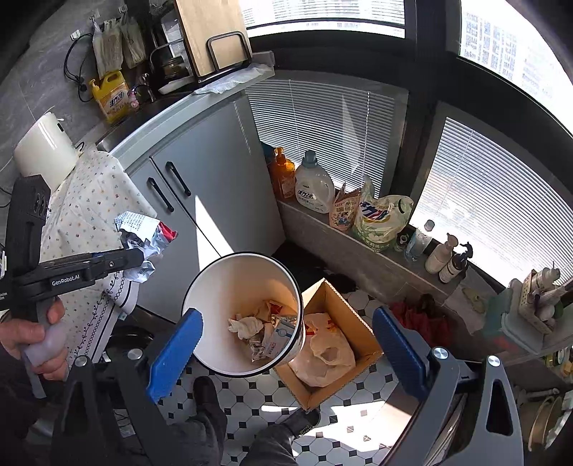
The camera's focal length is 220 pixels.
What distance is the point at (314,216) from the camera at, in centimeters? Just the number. 85.5
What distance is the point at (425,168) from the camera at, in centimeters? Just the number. 49.6
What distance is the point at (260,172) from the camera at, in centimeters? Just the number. 74.4
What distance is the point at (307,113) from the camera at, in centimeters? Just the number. 62.9
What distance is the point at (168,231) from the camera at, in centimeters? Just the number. 21.6
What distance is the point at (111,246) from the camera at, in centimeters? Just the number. 38.8
